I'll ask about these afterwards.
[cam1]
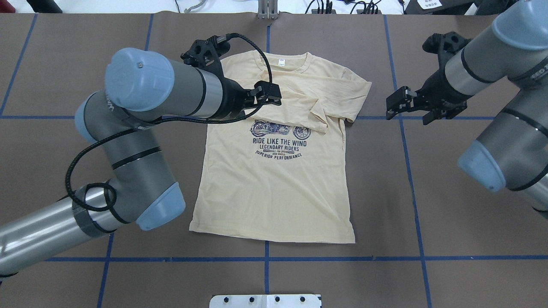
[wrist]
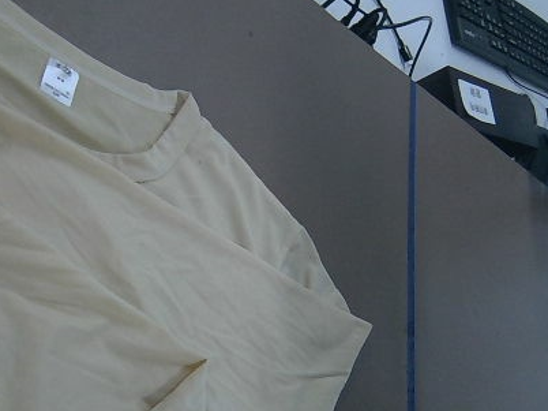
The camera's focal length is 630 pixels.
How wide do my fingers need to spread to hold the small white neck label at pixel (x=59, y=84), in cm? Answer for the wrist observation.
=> 2.0
